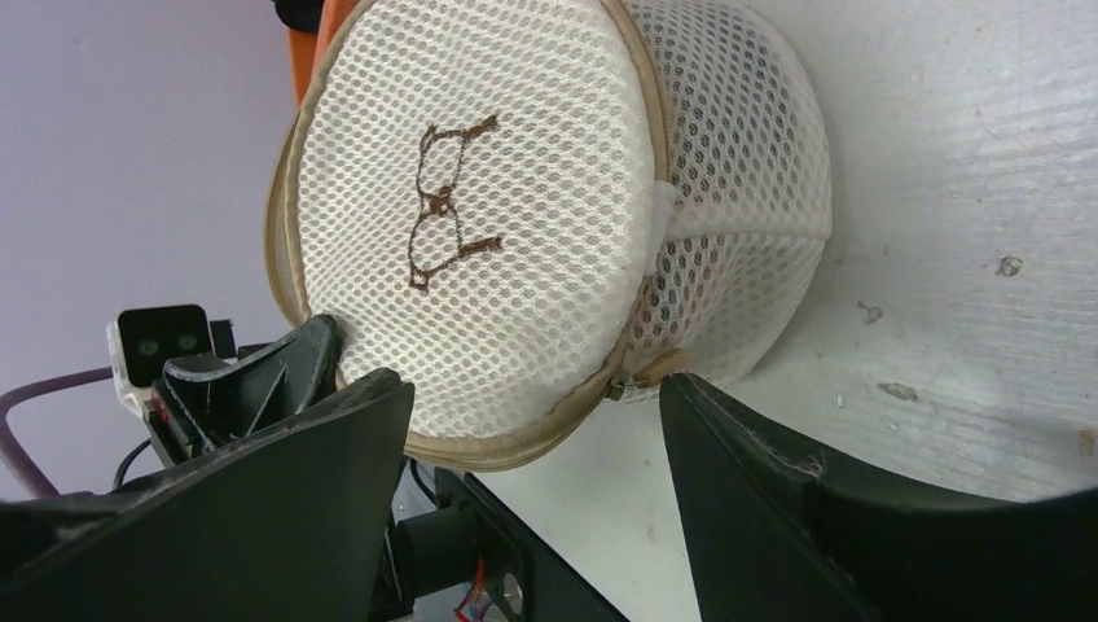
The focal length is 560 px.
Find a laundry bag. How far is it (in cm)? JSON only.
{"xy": [550, 204], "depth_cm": 13.7}
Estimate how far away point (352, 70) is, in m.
0.188
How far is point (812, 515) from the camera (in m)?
0.068
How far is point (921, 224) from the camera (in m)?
0.153
